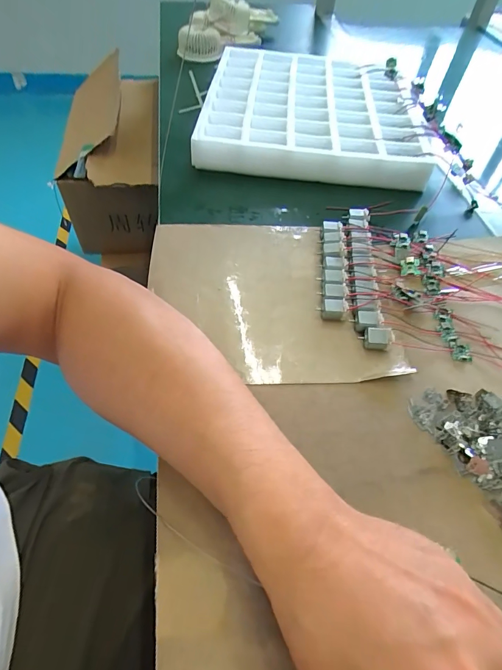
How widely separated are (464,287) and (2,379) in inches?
47.88

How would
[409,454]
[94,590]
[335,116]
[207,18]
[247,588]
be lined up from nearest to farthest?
[247,588] < [409,454] < [94,590] < [335,116] < [207,18]

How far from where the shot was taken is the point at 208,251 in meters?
0.405

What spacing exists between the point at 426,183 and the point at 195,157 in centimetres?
30.3

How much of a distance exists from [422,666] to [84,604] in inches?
13.15

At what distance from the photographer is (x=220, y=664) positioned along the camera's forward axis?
0.681ft

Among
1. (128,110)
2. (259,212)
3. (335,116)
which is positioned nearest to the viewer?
(259,212)

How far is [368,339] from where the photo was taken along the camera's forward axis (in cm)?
32.9

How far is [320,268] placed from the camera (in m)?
0.388

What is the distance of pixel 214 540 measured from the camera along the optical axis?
0.795 ft

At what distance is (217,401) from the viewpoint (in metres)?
0.225

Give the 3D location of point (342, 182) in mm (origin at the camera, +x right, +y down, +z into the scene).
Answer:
(124, -205, 499)

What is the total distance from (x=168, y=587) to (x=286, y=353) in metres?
0.191

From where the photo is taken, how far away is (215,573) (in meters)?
0.233

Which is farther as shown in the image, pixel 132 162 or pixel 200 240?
pixel 132 162

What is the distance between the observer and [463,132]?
130.4 cm

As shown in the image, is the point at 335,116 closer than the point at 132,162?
Yes

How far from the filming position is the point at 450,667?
140 mm

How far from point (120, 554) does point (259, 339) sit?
261 mm

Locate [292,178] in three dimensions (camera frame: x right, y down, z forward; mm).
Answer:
(56, -209, 494)

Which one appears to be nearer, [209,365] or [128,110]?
[209,365]

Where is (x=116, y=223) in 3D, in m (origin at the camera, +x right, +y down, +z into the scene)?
(-0.378, -0.315, 1.040)

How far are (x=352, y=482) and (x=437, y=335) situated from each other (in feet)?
0.542
